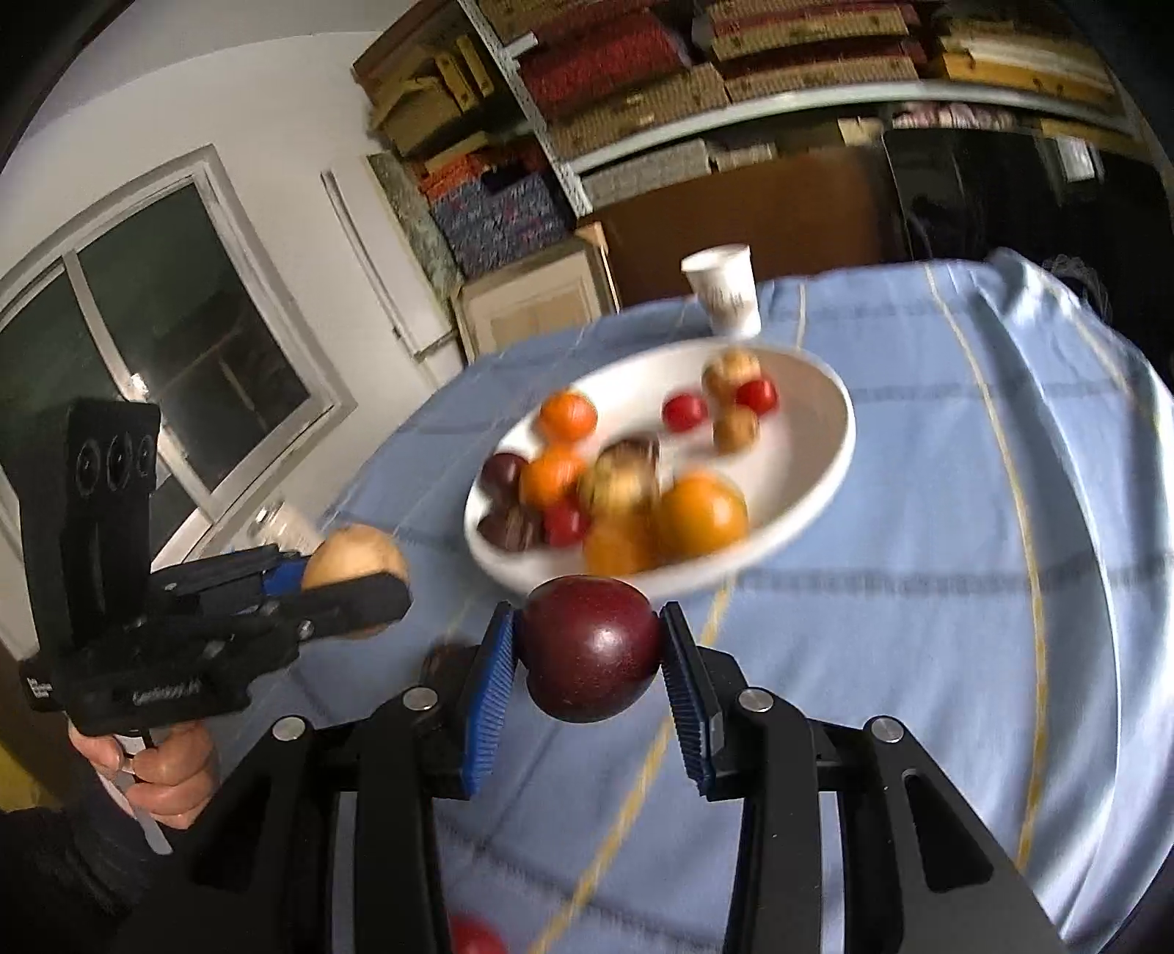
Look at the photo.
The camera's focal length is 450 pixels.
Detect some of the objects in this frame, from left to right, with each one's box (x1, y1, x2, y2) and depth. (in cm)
- white bowl: [464, 339, 856, 601]; 24.5 cm
- orange fruit: [519, 444, 586, 509]; 27.4 cm
- orange fruit: [537, 390, 598, 443]; 34.1 cm
- orange fruit: [583, 514, 660, 577]; 20.5 cm
- brown cardboard panel: [591, 147, 907, 307]; 87.1 cm
- orange fruit: [655, 471, 749, 559]; 16.8 cm
- white paper cup: [681, 244, 762, 339]; 38.3 cm

